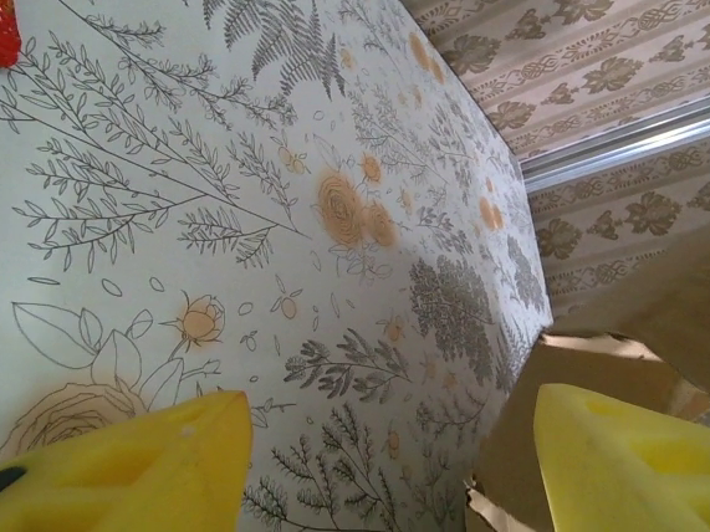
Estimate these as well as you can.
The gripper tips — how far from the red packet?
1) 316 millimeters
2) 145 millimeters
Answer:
2
